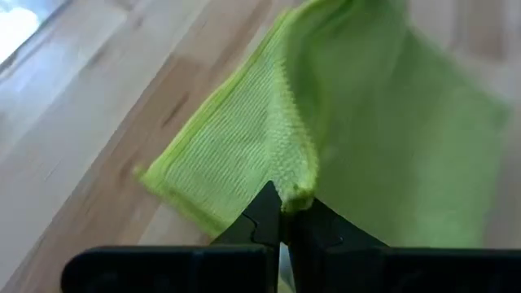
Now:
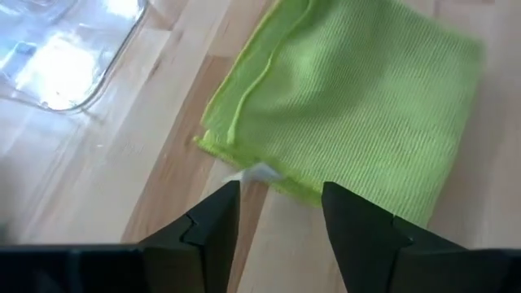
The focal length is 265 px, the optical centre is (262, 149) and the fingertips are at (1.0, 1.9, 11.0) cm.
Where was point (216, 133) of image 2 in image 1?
[166, 169]
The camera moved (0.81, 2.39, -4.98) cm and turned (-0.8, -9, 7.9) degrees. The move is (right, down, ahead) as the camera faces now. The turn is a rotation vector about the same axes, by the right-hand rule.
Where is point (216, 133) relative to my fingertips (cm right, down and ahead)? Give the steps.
In image 1: (166, 169)
Lens distortion: small
Without the rotation = (166, 169) rotated by (0.8, 9, -7.9) degrees = (214, 174)
Shift in y = 174 - 133 = 41 px
Pixels from centre = 174 - 149 = 25 px
Depth = (focal length * move down - pixels from centre * move ahead) / shift = (265 * 2.39 - 25 * (-4.98)) / 41 = (633.35 - (-124.5)) / 41 = 757.85 / 41 = 18.5 cm
Right of the camera = (x - centre x) * depth / focal length = (216 - 262) * 18.5 / 265 = -3.2 cm
Down from the camera = (y - centre y) * depth / focal length = (133 - 149) * 18.5 / 265 = -1.1 cm
From the fingertips = (right, down, depth) - fingertips = (-3.2, -1.1, 18.5) - (1.0, 1.9, 11.0) = (-4.2, -3.0, 7.5) cm
Between the fingers? no
